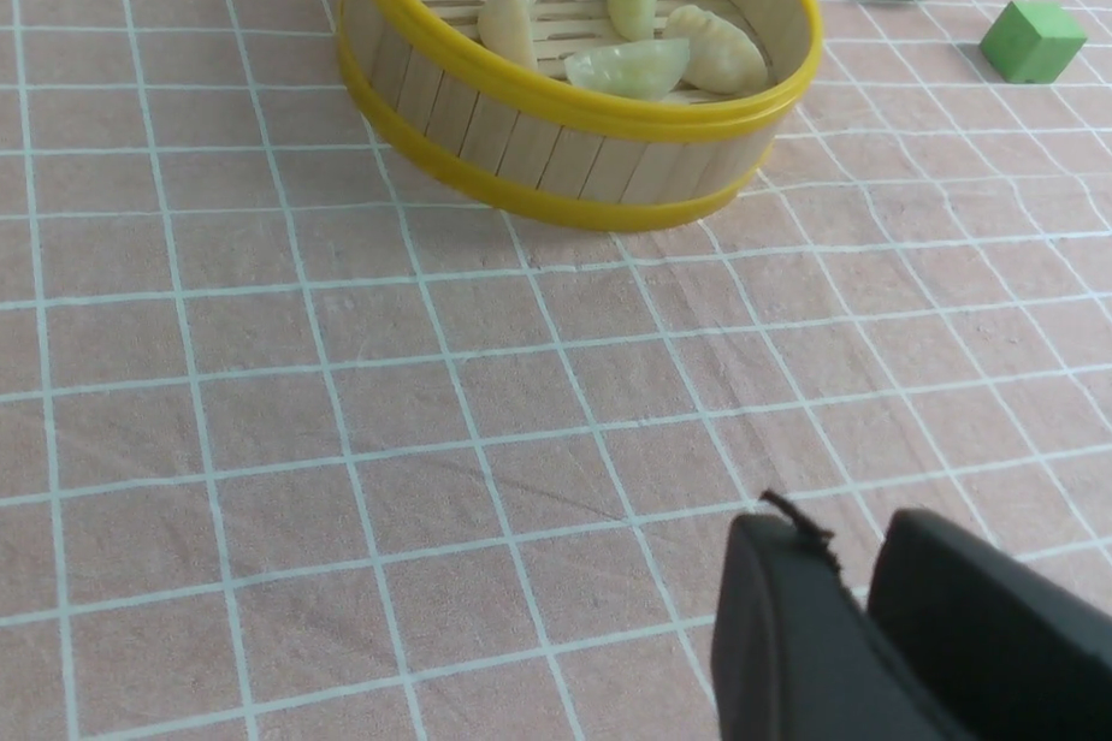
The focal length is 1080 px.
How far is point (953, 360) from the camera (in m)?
0.51
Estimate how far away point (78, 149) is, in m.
0.45
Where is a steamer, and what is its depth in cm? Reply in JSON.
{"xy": [485, 116], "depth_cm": 44.7}
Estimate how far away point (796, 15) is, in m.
0.52
